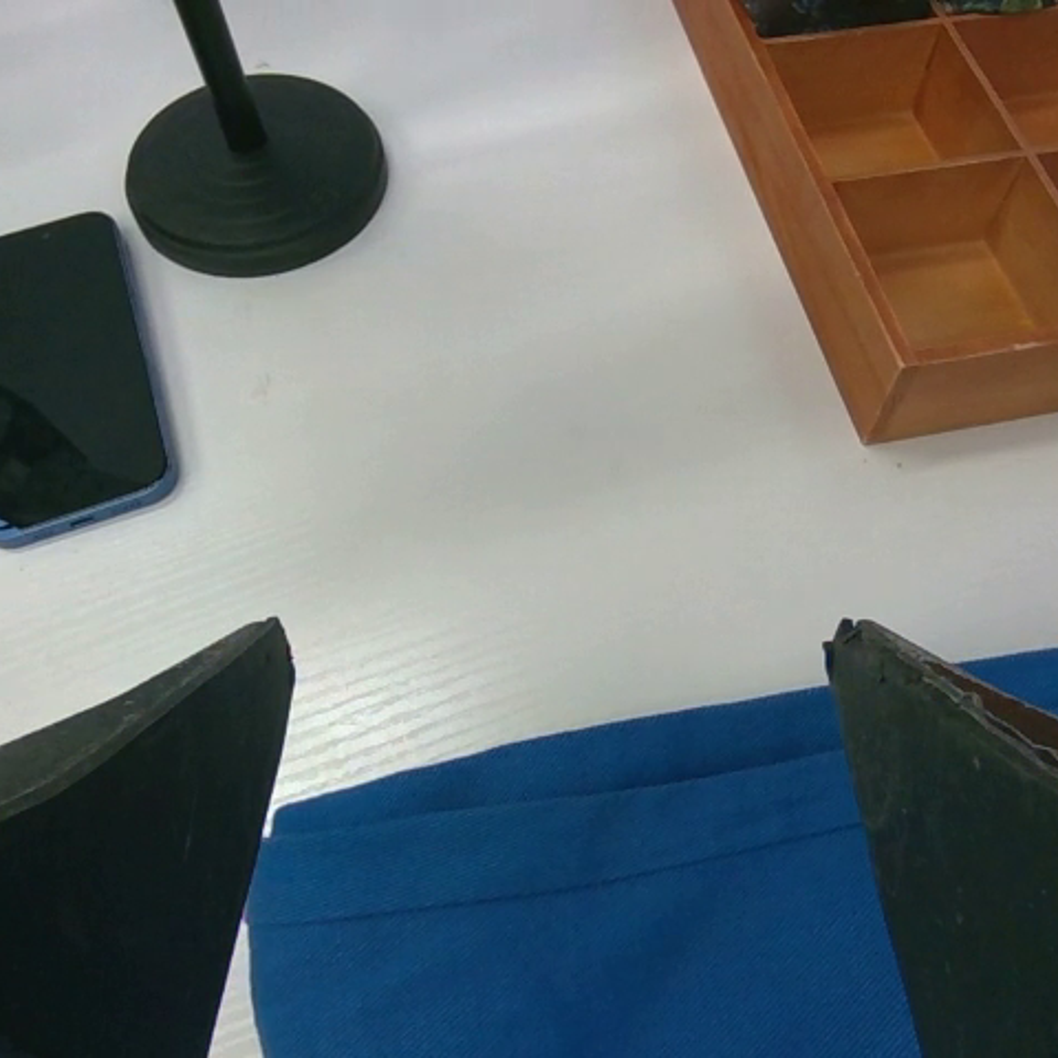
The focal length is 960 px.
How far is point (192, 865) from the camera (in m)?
0.11
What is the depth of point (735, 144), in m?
0.44
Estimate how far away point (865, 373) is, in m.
0.35
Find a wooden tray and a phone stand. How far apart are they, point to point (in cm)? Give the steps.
Wooden tray: pixel (1052, 254), depth ≈ 36.5 cm
Phone stand: pixel (261, 159), depth ≈ 40.4 cm
Difference in the image plane ≈ 32.2 cm
Depth difference = 40.4 - 36.5 = 3.9 cm
Total distance = √(difference in the image plane² + depth difference²) = √(32.2² + 3.9²) = 32.4 cm
